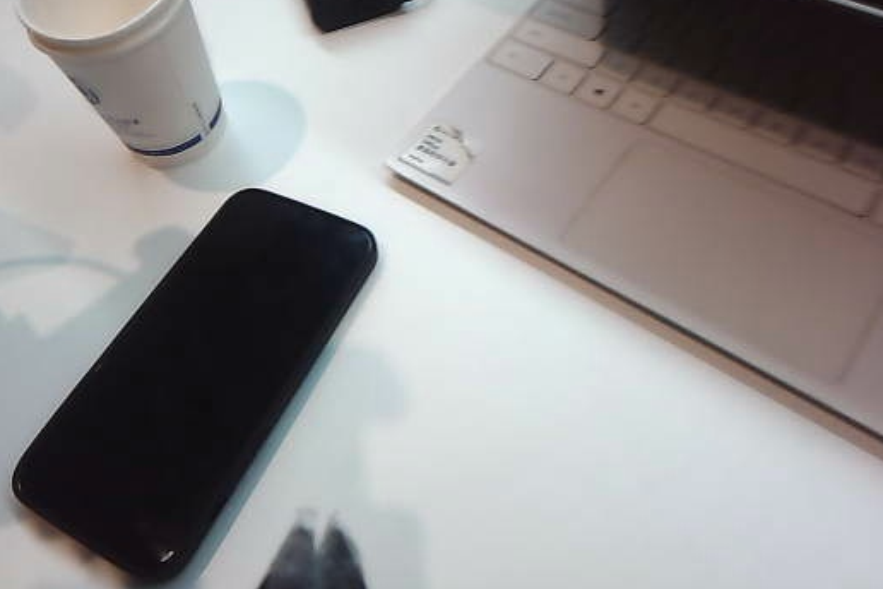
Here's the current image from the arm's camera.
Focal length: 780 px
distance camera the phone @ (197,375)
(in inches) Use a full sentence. The camera is separated from the phone @ (197,375) by 12.2 inches.
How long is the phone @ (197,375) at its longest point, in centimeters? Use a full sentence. A ruler laid along the phone @ (197,375) would read about 16.1 centimeters.
